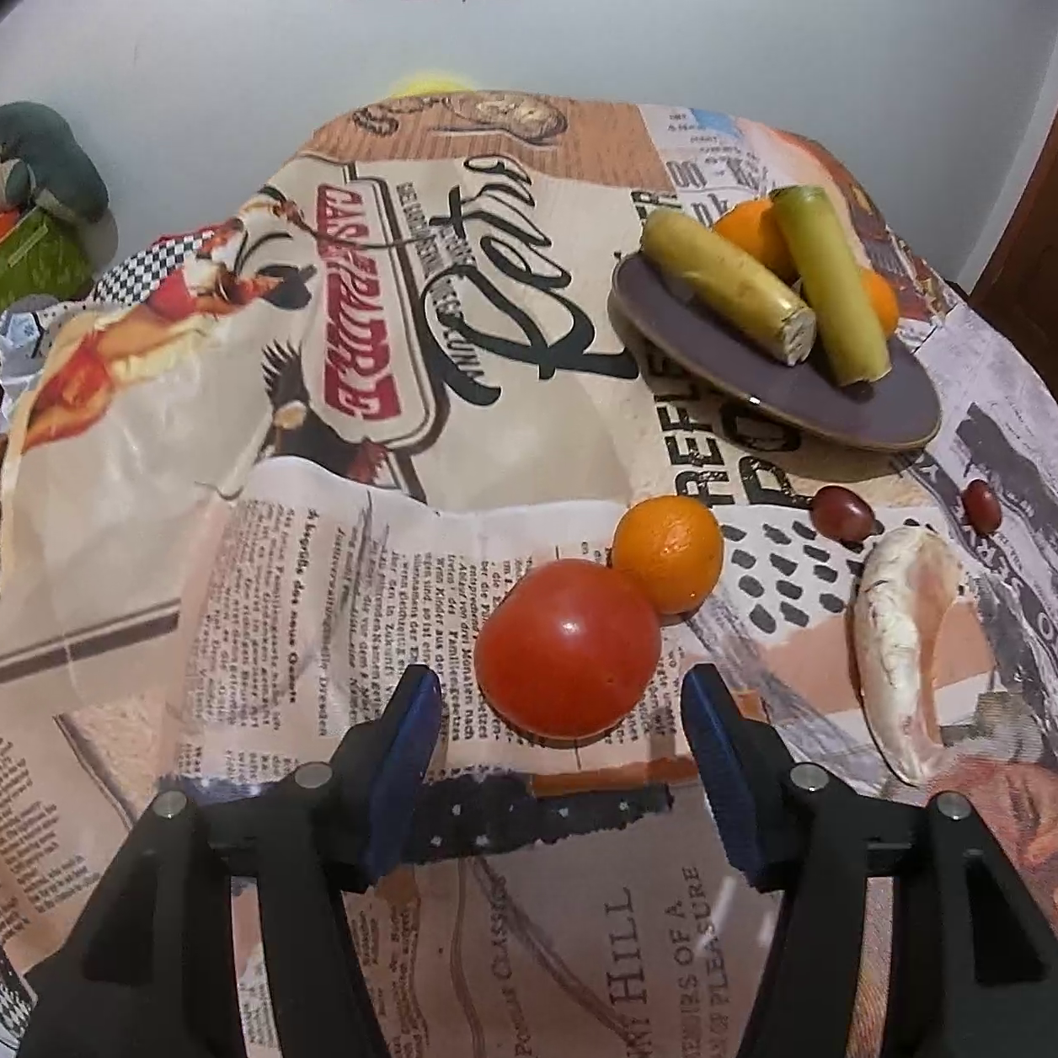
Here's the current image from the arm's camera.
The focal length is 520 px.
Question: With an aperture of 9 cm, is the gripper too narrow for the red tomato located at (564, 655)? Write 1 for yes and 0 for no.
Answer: 0

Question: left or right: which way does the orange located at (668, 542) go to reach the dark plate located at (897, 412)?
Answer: right

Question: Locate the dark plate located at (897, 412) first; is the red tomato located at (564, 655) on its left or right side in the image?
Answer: left

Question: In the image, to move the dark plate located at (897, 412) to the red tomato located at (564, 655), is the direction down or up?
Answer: down

